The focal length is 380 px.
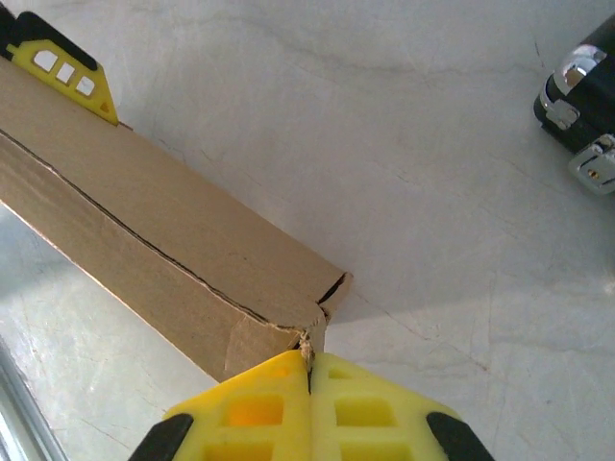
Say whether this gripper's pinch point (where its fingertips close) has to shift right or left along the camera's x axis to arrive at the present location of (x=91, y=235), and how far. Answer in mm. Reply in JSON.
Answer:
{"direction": "left", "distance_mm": 70}

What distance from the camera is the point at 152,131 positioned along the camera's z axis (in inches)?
12.34

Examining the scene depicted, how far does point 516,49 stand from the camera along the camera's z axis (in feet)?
0.79

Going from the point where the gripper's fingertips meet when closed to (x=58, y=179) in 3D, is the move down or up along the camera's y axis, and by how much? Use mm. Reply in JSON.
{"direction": "up", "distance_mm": 52}

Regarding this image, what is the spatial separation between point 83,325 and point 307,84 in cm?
26.3

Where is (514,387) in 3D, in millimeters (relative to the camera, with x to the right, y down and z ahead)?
(122, 90, 216)

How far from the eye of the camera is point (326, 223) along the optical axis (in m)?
0.26

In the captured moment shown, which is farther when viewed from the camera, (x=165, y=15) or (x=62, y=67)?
(x=165, y=15)

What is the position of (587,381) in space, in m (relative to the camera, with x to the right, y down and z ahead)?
(0.157, 0.083, 0.207)

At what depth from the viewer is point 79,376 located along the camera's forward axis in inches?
11.92

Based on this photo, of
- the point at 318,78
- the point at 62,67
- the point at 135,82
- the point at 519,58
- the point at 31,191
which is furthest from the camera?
the point at 135,82

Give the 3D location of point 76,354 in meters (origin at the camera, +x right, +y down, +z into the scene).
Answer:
(-0.186, 0.101, 0.306)

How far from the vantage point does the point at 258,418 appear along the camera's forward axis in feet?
0.24

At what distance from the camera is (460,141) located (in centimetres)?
24.2

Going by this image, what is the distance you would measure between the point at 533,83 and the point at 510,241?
0.10m

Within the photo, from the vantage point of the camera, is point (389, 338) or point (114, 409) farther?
point (114, 409)

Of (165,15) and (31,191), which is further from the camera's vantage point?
(165,15)

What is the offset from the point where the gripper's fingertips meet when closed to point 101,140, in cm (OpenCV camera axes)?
(-10.0, -8.0, 9.0)

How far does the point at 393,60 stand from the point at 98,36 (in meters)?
0.27

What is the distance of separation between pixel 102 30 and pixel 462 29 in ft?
1.02

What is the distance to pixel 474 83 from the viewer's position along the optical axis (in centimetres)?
24.5

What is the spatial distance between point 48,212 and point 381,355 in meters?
0.20

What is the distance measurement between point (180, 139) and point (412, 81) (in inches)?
7.20

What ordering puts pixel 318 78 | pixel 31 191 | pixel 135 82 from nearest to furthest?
pixel 31 191 < pixel 318 78 < pixel 135 82

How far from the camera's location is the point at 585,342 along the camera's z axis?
20.9cm

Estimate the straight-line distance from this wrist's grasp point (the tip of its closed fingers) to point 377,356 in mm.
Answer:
161

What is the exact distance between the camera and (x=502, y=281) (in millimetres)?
225
